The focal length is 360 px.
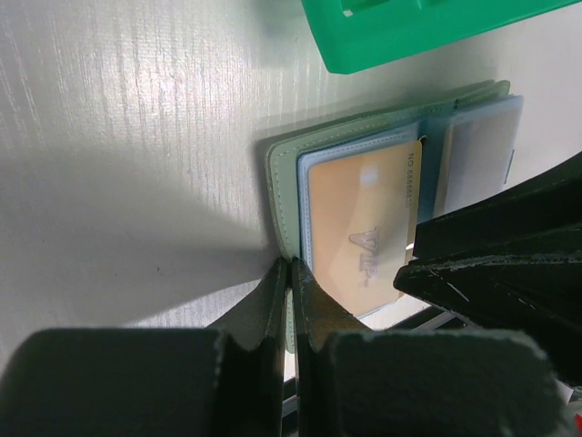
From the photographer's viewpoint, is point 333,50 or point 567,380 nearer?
point 333,50

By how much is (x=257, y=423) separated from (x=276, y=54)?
106 mm

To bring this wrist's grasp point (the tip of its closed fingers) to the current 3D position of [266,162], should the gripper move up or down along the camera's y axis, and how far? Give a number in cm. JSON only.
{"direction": "up", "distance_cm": 3.9}

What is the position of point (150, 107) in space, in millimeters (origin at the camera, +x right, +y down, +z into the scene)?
(-40, -33, 100)

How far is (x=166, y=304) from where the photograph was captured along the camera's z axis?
0.12 m

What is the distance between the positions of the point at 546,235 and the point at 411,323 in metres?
0.13

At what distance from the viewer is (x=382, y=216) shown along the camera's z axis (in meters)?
0.16

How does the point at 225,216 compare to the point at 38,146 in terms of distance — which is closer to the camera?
the point at 38,146

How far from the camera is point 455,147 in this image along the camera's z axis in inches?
6.67

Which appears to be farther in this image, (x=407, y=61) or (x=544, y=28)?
(x=544, y=28)

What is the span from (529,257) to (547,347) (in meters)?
0.04

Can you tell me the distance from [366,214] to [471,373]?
0.12 meters

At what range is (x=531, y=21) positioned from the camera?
193mm

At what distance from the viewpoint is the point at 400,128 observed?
0.494 feet

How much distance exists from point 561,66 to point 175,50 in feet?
0.82

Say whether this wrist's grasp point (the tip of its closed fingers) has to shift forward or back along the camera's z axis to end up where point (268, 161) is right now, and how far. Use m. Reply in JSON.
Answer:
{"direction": "back", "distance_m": 0.024}

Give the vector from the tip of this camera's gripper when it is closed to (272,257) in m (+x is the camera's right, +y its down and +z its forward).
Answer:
(-0.007, -0.004, -0.003)

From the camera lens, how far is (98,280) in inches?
4.28

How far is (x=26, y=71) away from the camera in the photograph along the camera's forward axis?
0.269 ft

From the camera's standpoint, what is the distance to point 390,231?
166 millimetres

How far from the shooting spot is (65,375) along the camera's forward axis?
0.102 feet

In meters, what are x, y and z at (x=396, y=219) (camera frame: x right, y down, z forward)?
(0.048, -0.002, 0.166)

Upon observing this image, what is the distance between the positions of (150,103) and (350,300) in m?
0.12

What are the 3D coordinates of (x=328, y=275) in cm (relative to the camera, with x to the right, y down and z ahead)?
(1.5, 2.2, 15.6)

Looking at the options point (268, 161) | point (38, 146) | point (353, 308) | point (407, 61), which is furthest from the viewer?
point (353, 308)

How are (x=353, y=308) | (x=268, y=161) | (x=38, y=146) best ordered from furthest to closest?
1. (x=353, y=308)
2. (x=268, y=161)
3. (x=38, y=146)

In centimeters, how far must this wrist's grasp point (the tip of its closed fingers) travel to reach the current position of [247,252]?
2.1
